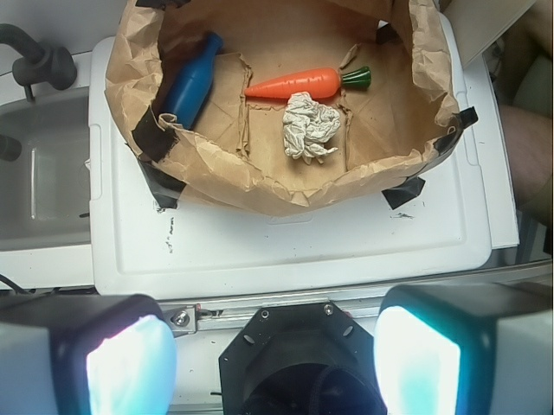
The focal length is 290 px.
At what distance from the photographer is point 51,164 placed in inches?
12.69

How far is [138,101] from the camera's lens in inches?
7.15

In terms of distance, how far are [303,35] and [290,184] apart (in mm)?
164

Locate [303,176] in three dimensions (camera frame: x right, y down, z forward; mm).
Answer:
(41, -36, 293)

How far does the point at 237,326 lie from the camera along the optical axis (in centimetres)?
28.1

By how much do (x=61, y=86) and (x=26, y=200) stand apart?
140 mm

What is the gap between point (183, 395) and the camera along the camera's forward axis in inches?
11.07

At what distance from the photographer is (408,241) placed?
0.28 meters

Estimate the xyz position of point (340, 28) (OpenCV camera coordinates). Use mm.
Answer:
(83, -196, 296)

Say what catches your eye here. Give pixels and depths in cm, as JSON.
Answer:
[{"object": "white plastic lid", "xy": [286, 238], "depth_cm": 28.7}, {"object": "bag", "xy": [260, 185], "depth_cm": 16.3}, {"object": "blue bottle", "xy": [191, 82], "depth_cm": 27.5}, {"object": "sink basin", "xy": [39, 173], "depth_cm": 32.3}]

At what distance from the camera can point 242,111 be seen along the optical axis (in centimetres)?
29.4

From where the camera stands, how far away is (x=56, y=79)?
30.6 cm

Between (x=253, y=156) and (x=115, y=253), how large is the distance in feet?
0.58

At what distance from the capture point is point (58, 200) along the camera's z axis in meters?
0.32

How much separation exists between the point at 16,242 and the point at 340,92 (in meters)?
0.41

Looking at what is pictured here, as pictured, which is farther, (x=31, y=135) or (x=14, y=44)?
(x=31, y=135)

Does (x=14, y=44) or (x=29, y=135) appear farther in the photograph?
(x=29, y=135)

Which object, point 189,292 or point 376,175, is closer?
point 376,175
